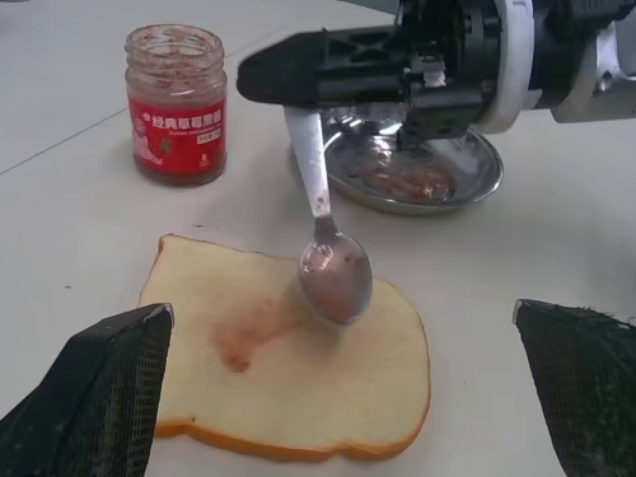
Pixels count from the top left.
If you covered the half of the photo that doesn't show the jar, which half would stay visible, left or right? left
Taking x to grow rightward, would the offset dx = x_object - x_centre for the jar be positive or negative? negative
